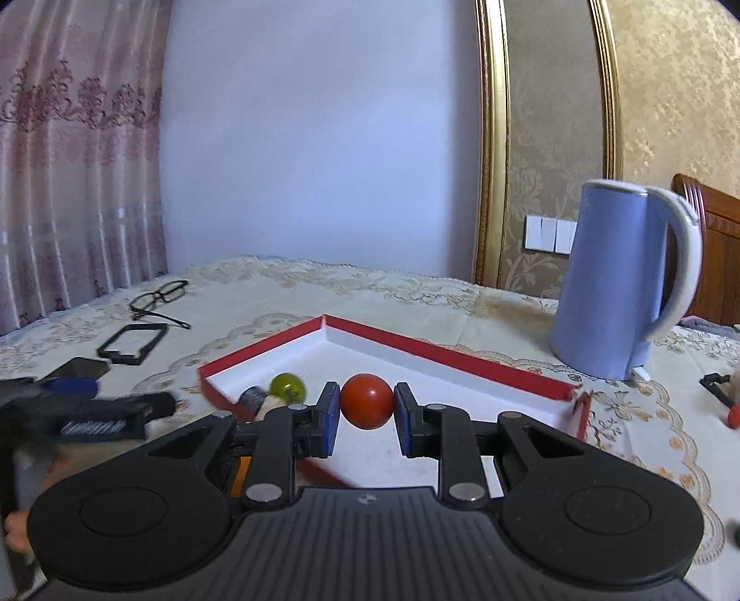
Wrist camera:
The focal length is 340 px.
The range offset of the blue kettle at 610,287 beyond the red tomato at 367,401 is 19.3 cm.
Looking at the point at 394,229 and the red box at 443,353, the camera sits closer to the red box at 443,353.
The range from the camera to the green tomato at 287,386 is 28.7 cm.
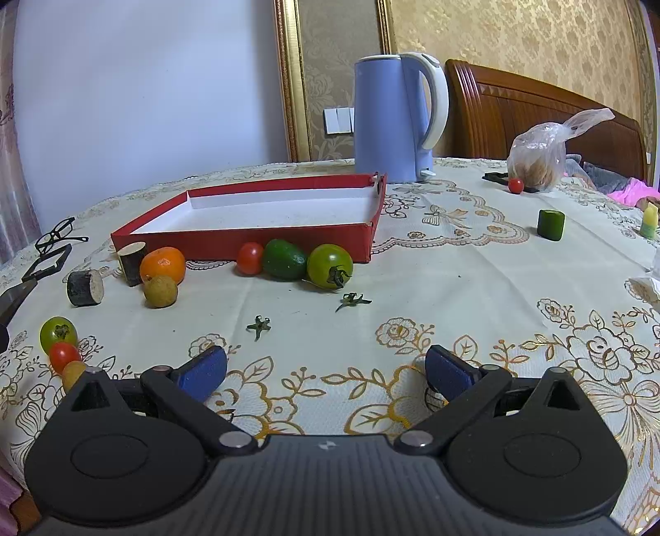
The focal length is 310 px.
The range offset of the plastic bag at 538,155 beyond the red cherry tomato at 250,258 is 13.4 cm.
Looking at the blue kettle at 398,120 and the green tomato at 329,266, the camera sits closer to the green tomato.
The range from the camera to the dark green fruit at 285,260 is 23.9 cm.
